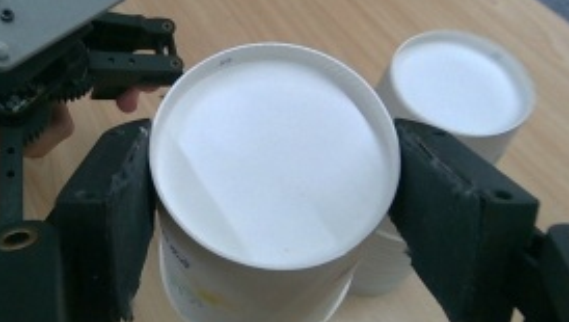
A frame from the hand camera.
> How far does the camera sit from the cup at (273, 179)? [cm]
8.8 centimeters
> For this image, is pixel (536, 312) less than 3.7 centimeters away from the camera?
no
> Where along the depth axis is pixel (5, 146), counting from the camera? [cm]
18.3 centimeters
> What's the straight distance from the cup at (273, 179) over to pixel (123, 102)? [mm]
177 millimeters
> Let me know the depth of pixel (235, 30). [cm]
43.2 centimeters
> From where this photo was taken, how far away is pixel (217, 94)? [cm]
9.5 centimeters
